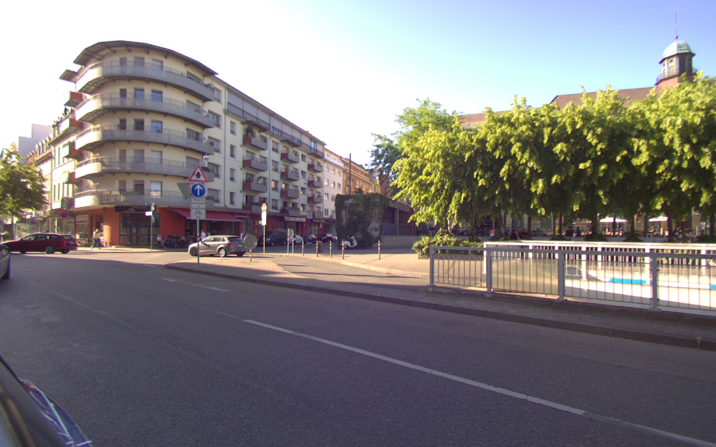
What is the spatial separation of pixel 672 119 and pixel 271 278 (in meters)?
15.7

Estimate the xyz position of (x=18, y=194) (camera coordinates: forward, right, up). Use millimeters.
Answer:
(41055, -37475, 3088)

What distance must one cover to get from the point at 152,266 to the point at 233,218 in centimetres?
2629

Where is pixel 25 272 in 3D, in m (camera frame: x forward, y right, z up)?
(12.88, -11.50, -1.65)

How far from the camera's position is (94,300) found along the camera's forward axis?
7644 mm

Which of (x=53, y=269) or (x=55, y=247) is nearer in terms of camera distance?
(x=53, y=269)

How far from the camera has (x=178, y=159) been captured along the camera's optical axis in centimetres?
3669

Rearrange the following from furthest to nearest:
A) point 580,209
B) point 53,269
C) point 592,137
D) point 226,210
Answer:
point 226,210, point 580,209, point 592,137, point 53,269

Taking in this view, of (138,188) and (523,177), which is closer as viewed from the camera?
(523,177)

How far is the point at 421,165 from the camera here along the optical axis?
1960cm

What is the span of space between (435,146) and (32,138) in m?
82.6

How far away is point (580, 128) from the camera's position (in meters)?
16.5

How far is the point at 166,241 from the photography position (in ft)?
112

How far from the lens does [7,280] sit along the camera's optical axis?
35.5ft

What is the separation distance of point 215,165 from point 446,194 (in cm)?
3207

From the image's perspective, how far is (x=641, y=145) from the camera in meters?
15.0

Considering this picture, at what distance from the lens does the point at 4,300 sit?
25.0 ft

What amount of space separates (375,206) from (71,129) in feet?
114

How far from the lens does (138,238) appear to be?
35.1m

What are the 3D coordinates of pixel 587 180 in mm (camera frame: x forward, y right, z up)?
(16250, 9794, 1780)

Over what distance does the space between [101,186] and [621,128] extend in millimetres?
40695

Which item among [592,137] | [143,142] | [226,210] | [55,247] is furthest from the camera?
[226,210]

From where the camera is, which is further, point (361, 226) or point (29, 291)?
point (361, 226)
